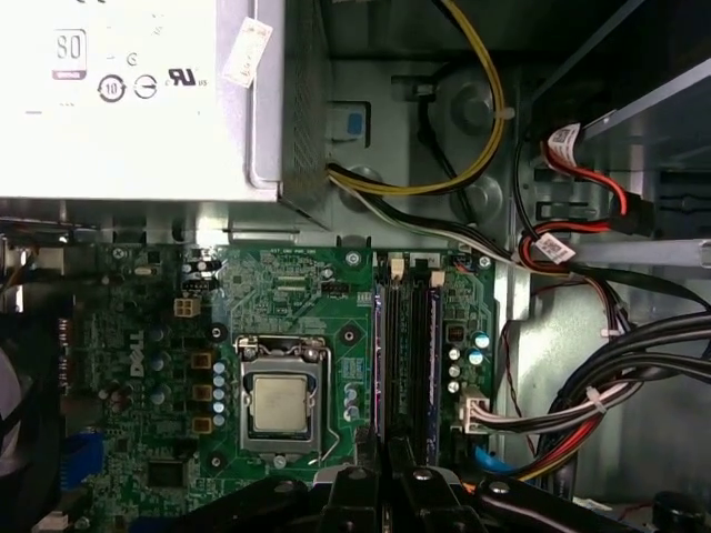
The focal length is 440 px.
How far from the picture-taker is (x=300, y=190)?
5.37 inches

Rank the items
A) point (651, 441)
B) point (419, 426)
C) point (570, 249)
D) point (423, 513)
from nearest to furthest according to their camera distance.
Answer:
point (423, 513) < point (570, 249) < point (419, 426) < point (651, 441)

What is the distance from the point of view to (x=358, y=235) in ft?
0.834

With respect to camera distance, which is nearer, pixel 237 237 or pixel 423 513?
pixel 423 513

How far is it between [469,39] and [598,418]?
17.1 centimetres

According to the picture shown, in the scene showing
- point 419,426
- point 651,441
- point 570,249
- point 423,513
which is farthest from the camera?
point 651,441

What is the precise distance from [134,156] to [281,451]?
19.2cm

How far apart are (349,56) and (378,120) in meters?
0.040

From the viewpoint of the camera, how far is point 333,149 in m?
0.254

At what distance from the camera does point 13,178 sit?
4.15 inches

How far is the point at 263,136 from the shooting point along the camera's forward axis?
10.3 cm

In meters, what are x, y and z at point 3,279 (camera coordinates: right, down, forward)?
(-0.162, 0.004, 0.200)

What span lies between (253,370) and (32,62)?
0.176 meters

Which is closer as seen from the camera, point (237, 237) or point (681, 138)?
point (681, 138)

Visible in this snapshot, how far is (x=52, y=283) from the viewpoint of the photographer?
0.218m

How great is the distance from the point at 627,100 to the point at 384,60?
139mm

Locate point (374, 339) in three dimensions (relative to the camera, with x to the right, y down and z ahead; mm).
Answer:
(11, 37, 242)

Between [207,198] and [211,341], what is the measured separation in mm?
162

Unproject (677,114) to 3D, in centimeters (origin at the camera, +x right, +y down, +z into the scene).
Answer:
(10.8, -5.3, 14.7)

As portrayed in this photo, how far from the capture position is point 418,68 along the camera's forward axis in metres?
0.250

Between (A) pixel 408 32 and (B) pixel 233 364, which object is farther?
(B) pixel 233 364

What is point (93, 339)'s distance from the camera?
25.1 centimetres

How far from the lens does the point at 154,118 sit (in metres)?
0.104
